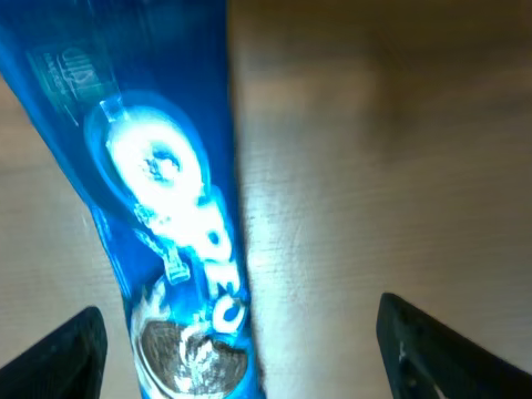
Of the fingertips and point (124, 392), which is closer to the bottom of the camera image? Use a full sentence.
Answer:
Point (124, 392) is nearer the bottom of the camera image than the fingertips.
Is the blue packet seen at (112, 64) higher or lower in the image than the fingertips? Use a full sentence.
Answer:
In the image, the blue packet seen at (112, 64) appears higher than the fingertips.
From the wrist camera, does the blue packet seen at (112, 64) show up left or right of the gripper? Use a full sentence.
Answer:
Relative to my fingers, the blue packet seen at (112, 64) is on my left.
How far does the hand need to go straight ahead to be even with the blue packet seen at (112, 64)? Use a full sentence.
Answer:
Counting only the direction the gripper points, the blue packet seen at (112, 64) is ahead of the jaw tips by 3.0 cm.
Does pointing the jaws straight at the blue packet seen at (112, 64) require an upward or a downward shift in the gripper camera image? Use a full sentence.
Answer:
In the gripper's camera frame, the direction toward the blue packet seen at (112, 64) is up.
